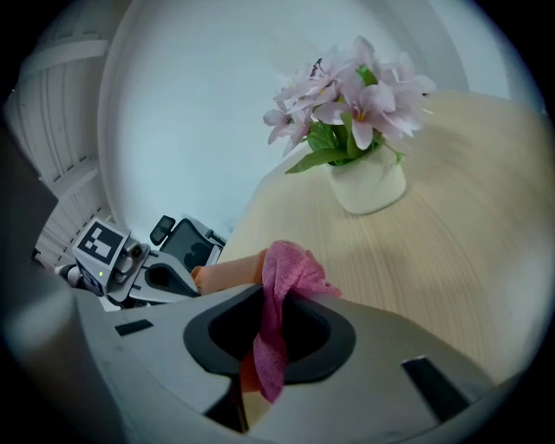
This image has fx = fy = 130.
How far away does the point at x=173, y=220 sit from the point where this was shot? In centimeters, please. approximately 120.0cm
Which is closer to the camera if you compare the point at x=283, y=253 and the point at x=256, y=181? the point at x=283, y=253
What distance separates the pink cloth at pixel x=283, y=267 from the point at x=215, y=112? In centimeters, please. approximately 95.7cm
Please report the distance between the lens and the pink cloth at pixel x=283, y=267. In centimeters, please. approximately 9.1cm
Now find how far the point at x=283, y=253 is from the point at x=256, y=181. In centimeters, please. approximately 89.2cm
